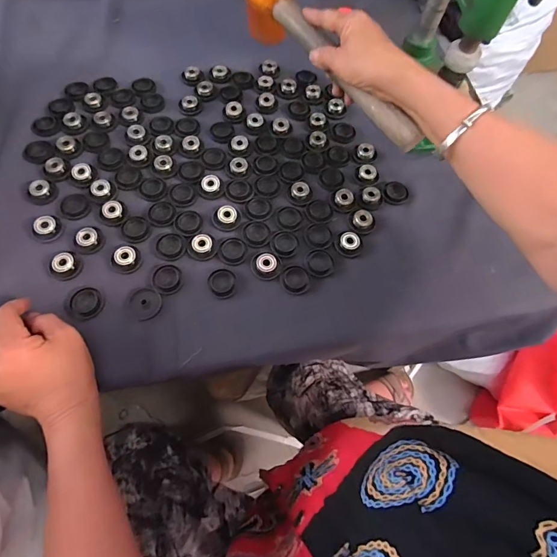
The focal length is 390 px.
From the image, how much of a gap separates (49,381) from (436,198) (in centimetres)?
45.5

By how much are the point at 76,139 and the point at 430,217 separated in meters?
0.452

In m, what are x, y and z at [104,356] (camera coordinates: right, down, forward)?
(-0.171, 0.075, 0.387)

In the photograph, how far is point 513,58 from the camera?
2.444 ft

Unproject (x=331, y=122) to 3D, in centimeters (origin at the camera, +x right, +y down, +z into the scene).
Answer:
(7.2, -21.6, 52.1)

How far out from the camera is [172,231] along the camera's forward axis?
0.438 m

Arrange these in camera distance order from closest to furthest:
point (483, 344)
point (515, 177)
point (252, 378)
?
point (515, 177), point (483, 344), point (252, 378)

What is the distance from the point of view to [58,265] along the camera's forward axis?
0.403m

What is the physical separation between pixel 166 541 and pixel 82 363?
18.9 cm

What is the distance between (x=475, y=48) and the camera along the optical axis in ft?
1.457

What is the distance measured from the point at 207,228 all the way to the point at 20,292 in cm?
20.2

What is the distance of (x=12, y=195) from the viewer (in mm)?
442

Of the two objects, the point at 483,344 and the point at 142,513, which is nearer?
the point at 142,513

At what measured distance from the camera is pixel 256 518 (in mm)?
438

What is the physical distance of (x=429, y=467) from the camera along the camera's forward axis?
277mm

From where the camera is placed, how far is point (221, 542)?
0.412 metres

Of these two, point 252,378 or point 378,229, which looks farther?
point 252,378

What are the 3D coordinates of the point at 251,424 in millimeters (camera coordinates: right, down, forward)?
(-55, 286, 800)

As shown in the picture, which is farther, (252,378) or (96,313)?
(252,378)

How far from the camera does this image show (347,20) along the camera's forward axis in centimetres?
38.0

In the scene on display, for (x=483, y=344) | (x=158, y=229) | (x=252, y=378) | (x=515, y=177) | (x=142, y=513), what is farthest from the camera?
(x=252, y=378)

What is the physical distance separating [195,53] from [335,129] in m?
0.243

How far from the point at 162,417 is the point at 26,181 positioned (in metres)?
0.548
